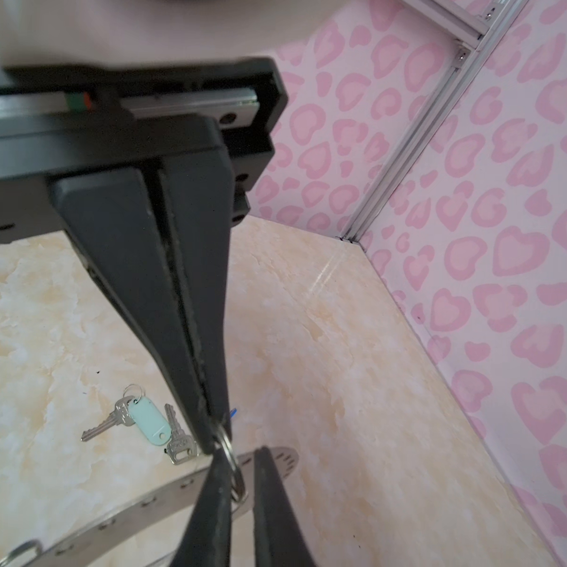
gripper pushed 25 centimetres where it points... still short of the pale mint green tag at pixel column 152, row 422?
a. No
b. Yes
a
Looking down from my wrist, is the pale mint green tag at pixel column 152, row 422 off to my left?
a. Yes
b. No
a
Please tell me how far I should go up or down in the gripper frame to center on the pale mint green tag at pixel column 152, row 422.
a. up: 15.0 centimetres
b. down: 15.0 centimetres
b
